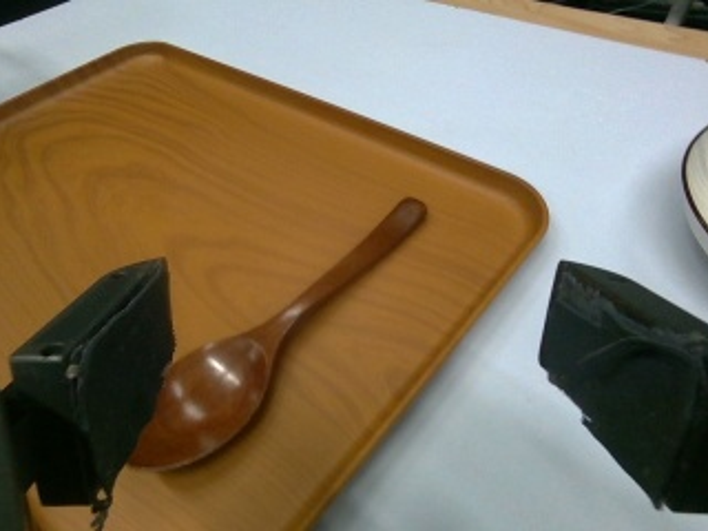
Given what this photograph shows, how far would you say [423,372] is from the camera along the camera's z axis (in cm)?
19.4

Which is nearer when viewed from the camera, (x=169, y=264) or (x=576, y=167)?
(x=169, y=264)

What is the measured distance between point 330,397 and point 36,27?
0.531 m

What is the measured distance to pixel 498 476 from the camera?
0.577 feet

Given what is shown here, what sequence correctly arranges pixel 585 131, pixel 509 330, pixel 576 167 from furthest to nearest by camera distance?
pixel 585 131 → pixel 576 167 → pixel 509 330

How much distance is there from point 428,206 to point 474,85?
0.142 m

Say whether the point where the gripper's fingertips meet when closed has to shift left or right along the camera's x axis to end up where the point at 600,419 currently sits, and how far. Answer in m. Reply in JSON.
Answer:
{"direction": "right", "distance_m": 0.042}

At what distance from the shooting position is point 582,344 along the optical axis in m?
0.086

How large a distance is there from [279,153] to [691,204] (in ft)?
0.708

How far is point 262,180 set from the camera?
28.8 centimetres

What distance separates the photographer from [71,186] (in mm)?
291

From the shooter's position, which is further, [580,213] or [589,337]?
[580,213]

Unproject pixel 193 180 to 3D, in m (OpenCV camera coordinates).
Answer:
(-0.100, -0.053, 0.291)

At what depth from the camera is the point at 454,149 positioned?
1.005 ft

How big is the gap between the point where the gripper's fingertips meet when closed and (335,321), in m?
0.108

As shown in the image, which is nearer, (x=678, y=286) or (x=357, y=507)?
(x=357, y=507)

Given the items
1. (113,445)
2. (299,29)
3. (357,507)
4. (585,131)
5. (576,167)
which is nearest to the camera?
(113,445)

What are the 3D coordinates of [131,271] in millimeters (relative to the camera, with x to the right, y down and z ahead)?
(-40, 1, 83)

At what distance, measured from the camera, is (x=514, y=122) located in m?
0.323

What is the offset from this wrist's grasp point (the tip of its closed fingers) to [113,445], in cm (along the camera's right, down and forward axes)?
(-3.4, 2.1, -4.4)

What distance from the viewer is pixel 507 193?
268 millimetres

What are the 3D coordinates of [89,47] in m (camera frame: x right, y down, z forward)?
(-0.254, -0.210, 0.438)

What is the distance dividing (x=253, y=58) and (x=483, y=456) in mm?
358

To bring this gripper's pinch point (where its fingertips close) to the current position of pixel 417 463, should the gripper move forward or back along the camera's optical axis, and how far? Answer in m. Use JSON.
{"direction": "forward", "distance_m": 0.066}

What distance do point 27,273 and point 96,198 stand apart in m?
0.063

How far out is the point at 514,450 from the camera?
182 millimetres

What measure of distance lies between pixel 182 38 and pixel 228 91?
12.9 centimetres
